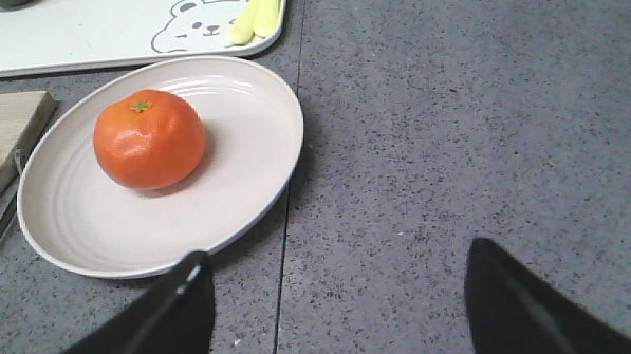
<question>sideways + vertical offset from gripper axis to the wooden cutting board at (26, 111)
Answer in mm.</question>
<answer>To center the wooden cutting board at (26, 111) on the tool axis, the gripper moves 259 millimeters left and 58 millimeters down.</answer>
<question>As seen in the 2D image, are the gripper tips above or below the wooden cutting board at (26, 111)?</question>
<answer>In the 2D image, the gripper tips are below the wooden cutting board at (26, 111).</answer>
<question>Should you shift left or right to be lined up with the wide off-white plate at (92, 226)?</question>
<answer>Measured against the claw, the wide off-white plate at (92, 226) lies left.</answer>
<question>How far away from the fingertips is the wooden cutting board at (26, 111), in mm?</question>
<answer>The gap between the jaw tips and the wooden cutting board is about 411 millimeters.</answer>
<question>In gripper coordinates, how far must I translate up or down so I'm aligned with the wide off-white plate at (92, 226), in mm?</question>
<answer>The up/down move of the end effector in its own frame that lines it up with the wide off-white plate at (92, 226) is 108 millimeters down.</answer>
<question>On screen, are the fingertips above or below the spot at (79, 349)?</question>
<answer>In the photo, the fingertips are above the spot at (79, 349).</answer>
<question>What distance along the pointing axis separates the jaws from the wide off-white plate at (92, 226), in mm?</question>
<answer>The forward distance from the fingertips along the gripper's pointing direction to the wide off-white plate at (92, 226) is 214 millimeters.</answer>
